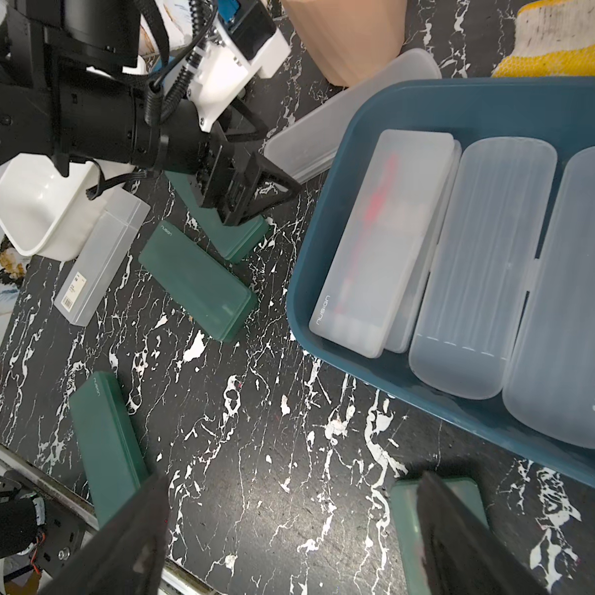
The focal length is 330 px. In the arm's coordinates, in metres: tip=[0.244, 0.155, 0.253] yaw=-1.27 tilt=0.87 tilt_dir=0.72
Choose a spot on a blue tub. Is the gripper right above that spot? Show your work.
Blue tub: pixel (570, 102)
Where the gripper would land: (409, 439)
Gap right in the image ≈ 0.150 m
Gap up in the image ≈ 0.239 m
Image right, in the arm's axes = (cos(yaw), sin(yaw)) = (cos(-1.27), sin(-1.27)) = (0.296, -0.955)
Image up, in the arm's axes = (-sin(yaw), cos(yaw)) = (0.955, 0.296)
Move = gap right × image right + gap up × image up = 0.150 × (0.296, -0.955) + 0.239 × (0.955, 0.296) = (0.273, -0.073) m
Goal = tip + move = (0.244, 0.155) + (0.273, -0.073) = (0.517, 0.082) m
Length of the move = √(0.273² + (-0.073)²) = 0.283 m
Lined up (within 0.02 m)? 0.283 ≥ 0.02, so no
